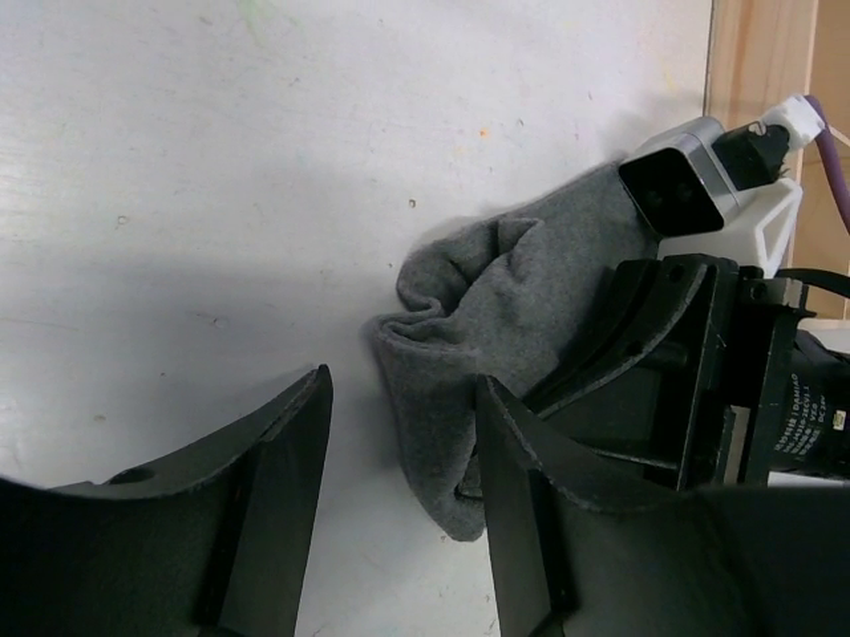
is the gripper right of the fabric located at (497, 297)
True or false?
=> false
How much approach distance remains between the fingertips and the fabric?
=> approximately 4.8 centimetres
